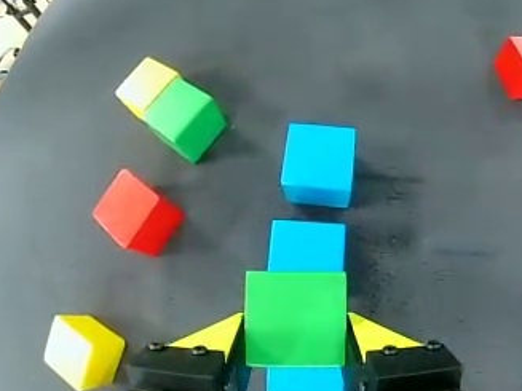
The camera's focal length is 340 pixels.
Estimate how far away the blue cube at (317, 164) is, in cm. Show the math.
Actual size ≈ 3.1 cm
Opposite edges: (282, 161), (354, 168)
Size in the image = sqrt((354 - 282)^2 + (168 - 161)^2) = 72 px
Depth = focal length * actual size / size in the image = 340 * 3.1 / 72 = 14.6 cm
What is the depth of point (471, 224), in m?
0.160
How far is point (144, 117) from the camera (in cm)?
16.2
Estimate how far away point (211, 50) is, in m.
0.207
